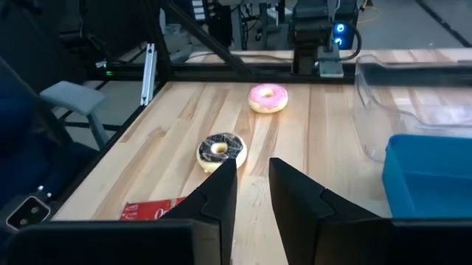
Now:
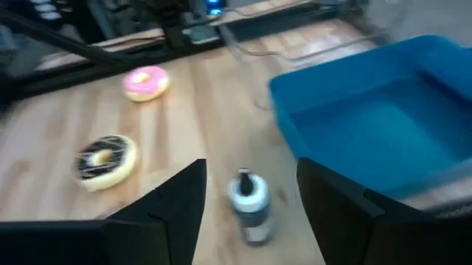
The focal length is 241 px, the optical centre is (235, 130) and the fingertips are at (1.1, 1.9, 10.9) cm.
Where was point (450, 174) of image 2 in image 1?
out of view
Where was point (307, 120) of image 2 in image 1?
[421, 187]
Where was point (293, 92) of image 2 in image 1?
[414, 155]
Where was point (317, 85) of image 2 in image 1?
[447, 157]
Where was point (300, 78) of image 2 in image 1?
[429, 145]
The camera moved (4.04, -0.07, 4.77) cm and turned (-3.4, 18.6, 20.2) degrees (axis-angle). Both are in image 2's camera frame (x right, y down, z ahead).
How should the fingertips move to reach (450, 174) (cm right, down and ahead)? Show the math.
Same point in image 1: out of view, so can't triangulate
Depth by eye ≈ 22.4 cm
Right of the camera ≈ 20.4 cm
Down from the camera ≈ 4.2 cm
From the fingertips = (right, down, depth) - fingertips = (20.4, 4.2, 22.4) - (1.1, 1.9, 10.9) = (19.3, 2.3, 11.5) cm
Between the fingers? no
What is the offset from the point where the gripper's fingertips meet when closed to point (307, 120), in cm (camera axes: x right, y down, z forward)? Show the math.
Same point in image 1: (421, 187)
Lens distortion: small
With the camera's turn undone = (421, 187) rotated by (3.4, -18.6, -20.2) degrees = (323, 120)
Shift in x = 323 - 307 = 16 px
Pixels from centre = 323 - 235 = 88 px
Depth = (focal length × move right - pixels from centre × move ahead) / shift = (241 × 4.04 - 88 × 4.77) / 16 = (973.64 - 419.76) / 16 = 553.88 / 16 = 34.6 cm
Right of the camera ≈ 10.5 cm
Down from the camera ≈ -1.5 cm
From the fingertips = (right, down, depth) - fingertips = (10.5, -1.5, 34.6) - (1.1, 1.9, 10.9) = (9.4, -3.4, 23.7) cm
Between the fingers? no
